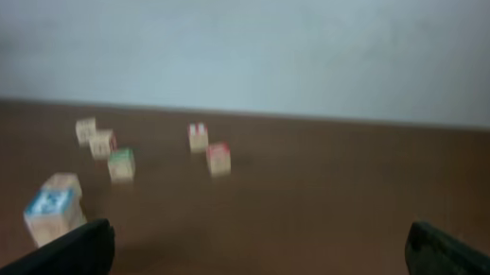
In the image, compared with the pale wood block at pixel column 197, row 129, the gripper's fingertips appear lower.
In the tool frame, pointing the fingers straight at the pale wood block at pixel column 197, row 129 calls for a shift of 10.5 cm left and 15.4 cm down.
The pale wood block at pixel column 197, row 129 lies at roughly 51.5 cm from the camera.
